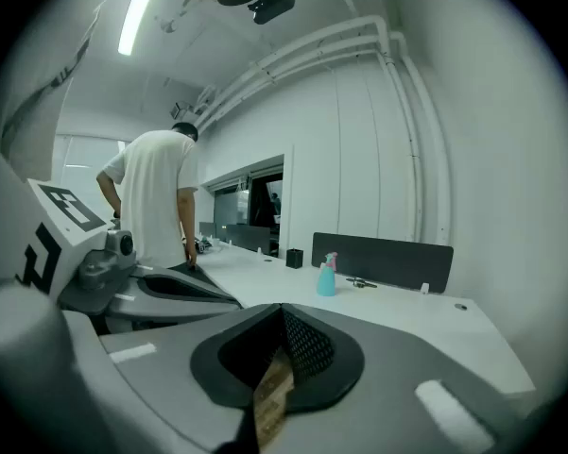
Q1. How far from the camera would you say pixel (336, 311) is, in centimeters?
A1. 45.0cm.

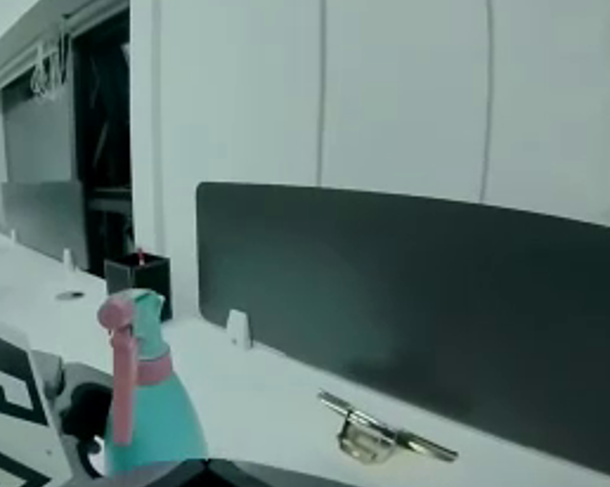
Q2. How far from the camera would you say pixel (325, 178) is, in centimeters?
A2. 70.8cm.

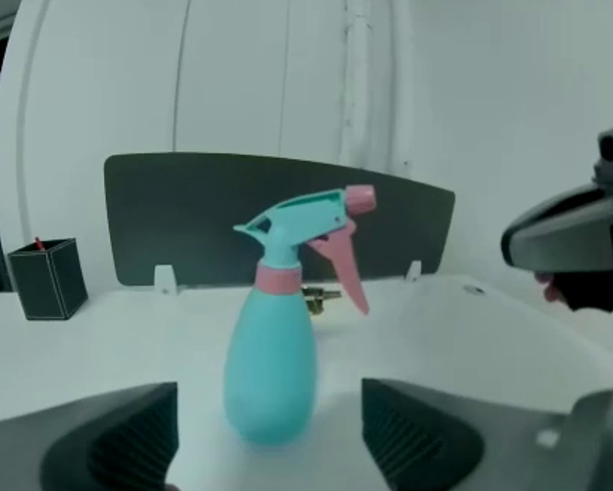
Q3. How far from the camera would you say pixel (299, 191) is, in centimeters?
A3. 41.0cm.

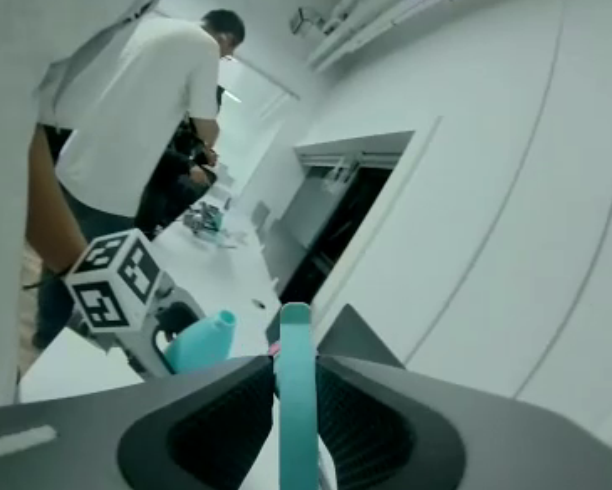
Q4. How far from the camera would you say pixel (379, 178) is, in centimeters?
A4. 175.9cm.

